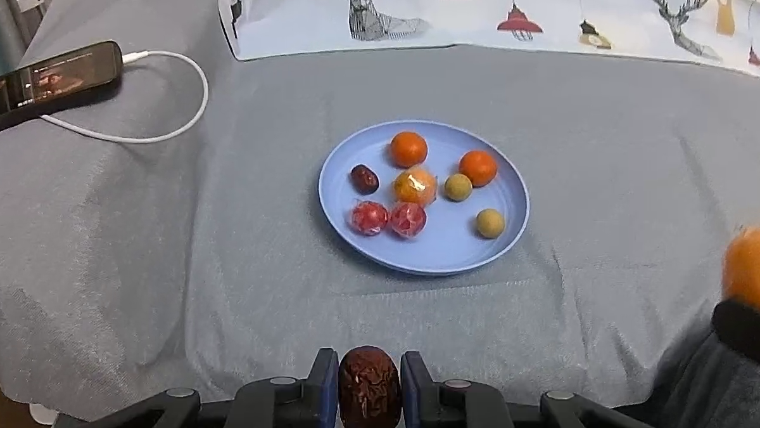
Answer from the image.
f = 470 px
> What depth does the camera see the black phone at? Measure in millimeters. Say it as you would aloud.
Three hundred millimetres
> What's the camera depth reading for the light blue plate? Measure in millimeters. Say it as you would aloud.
Four hundred twenty millimetres
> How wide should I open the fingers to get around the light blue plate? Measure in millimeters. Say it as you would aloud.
Two hundred one millimetres
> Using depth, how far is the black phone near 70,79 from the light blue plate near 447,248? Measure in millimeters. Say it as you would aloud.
Three hundred fifty-five millimetres
